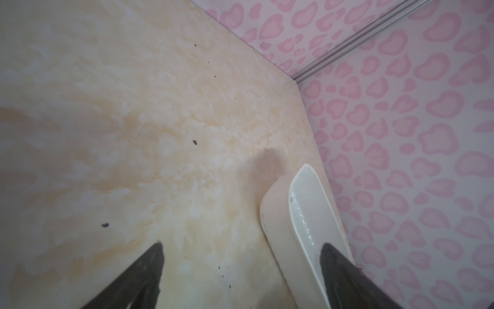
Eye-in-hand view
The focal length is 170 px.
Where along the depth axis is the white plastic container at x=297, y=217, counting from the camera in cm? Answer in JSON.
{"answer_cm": 37.2}
